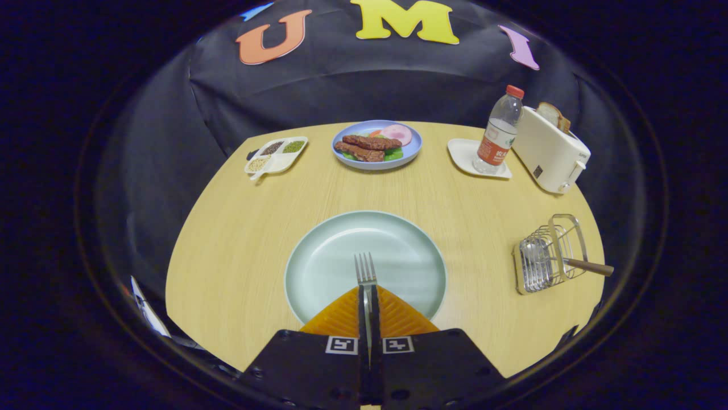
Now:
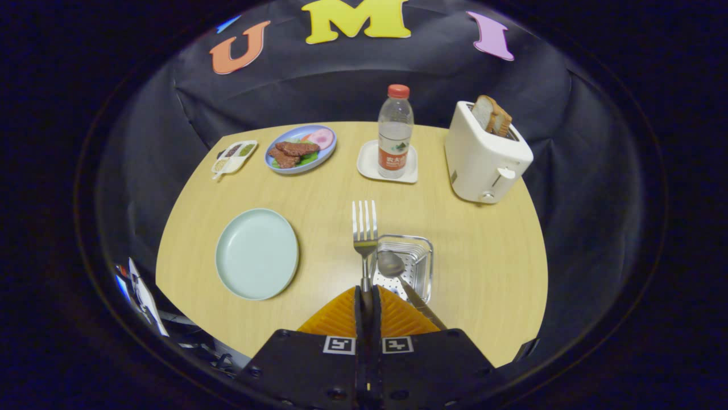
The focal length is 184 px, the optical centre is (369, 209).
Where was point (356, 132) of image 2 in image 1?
[427, 131]
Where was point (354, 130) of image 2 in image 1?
[422, 128]
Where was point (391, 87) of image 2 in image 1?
[510, 86]
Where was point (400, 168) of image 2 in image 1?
[499, 164]
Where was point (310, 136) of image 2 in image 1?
[382, 132]
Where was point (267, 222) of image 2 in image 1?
[371, 229]
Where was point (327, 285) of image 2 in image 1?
[478, 294]
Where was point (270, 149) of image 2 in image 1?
[336, 143]
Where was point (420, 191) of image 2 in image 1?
[516, 186]
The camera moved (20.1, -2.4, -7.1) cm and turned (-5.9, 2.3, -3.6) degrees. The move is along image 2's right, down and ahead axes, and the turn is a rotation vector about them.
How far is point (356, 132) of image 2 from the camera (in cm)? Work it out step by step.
Same point in image 1: (427, 131)
Lens distortion: too large to triangulate
Estimated depth: about 50.2 cm
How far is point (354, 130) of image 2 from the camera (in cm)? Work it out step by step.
Same point in image 1: (422, 128)
Lens distortion: too large to triangulate
Estimated depth: about 51.1 cm
